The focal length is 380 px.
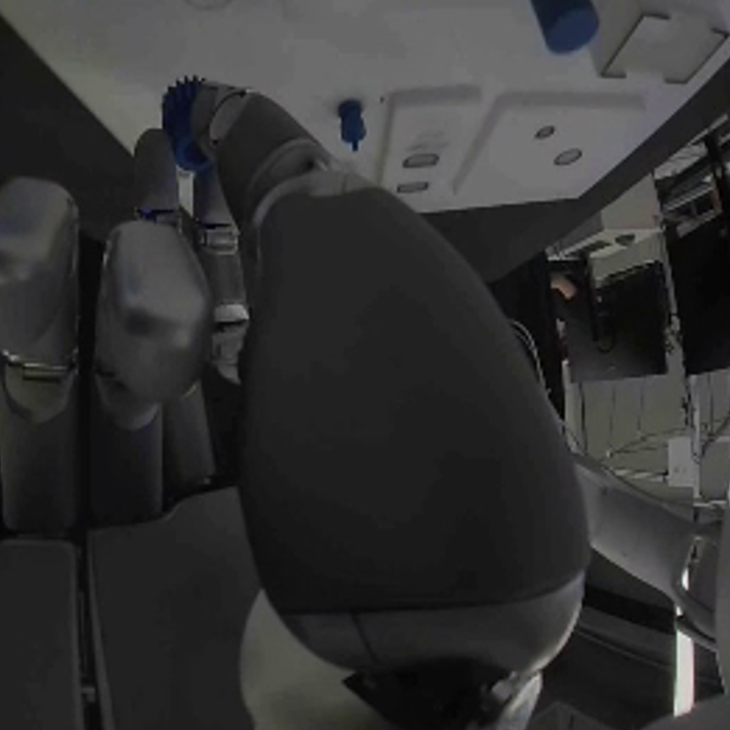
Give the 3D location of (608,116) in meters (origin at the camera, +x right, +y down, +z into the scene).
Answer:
(0.166, -0.117, 0.200)

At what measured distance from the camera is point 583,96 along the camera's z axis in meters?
0.188

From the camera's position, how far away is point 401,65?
0.156 meters

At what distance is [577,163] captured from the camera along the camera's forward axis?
264mm

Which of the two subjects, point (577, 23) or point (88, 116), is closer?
point (577, 23)

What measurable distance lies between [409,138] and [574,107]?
105 millimetres

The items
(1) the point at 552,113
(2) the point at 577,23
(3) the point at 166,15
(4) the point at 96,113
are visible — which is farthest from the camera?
(1) the point at 552,113

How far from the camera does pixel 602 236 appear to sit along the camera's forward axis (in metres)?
1.375

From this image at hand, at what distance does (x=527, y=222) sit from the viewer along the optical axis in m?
0.419

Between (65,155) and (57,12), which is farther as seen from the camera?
(65,155)

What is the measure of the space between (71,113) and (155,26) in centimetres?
7.9

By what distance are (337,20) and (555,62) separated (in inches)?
4.75

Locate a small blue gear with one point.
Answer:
(183,107)

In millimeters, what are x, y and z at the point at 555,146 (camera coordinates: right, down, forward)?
(139, -113, 231)

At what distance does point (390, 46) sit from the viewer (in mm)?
143

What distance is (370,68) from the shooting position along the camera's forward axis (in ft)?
0.509

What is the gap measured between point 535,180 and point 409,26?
20.0cm

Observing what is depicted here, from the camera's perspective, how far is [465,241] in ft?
1.521
